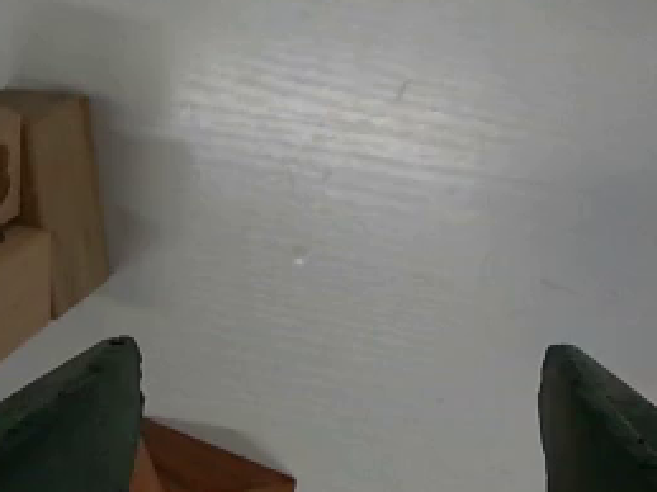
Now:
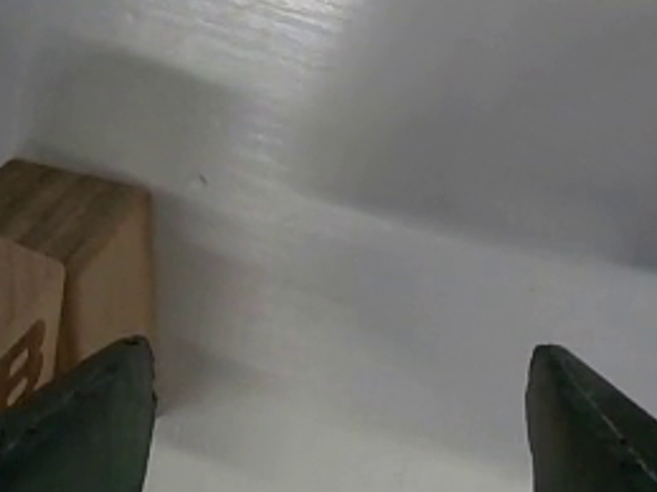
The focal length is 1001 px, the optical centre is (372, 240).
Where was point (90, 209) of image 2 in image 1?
[45, 100]
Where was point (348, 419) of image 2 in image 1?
[229, 251]
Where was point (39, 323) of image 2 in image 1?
[4, 146]
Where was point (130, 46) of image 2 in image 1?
out of view
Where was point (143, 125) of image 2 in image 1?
[78, 49]
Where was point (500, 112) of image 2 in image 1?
out of view
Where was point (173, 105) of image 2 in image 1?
[94, 31]
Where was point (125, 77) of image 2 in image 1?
[65, 17]
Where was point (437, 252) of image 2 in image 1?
[260, 105]
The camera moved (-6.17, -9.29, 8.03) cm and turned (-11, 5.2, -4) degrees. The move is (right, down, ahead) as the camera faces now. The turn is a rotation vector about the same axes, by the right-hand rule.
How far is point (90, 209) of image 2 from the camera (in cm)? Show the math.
In image 1: (45, 100)
Lens distortion: small
With the camera's turn undone = (45, 100) rotated by (11, -5.2, 4) degrees = (-60, -141)
Disparity in y = -141 - 209 = -350 px
Pixels from centre = -141 - 240 = -381 px
Depth = (focal length · move down - pixels from centre · move ahead) / disparity = (1001 · (-9.29) - (-381) · 8.03) / (-350) = (-9299.29 - (-3059.43)) / (-350) = -6239.86 / (-350) = 17.8 cm
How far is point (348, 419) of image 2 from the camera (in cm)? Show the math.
In image 1: (229, 251)
Lens distortion: small
With the camera's turn undone = (229, 251) rotated by (11, -5.2, 4) degrees = (138, 42)
Disparity in y = 42 - 419 = -377 px
Pixels from centre = 42 - 240 = -198 px
Depth = (focal length · move down - pixels from centre · move ahead) / disparity = (1001 · (-9.29) - (-198) · 8.03) / (-377) = (-9299.29 - (-1589.94)) / (-377) = -7709.35 / (-377) = 20.4 cm
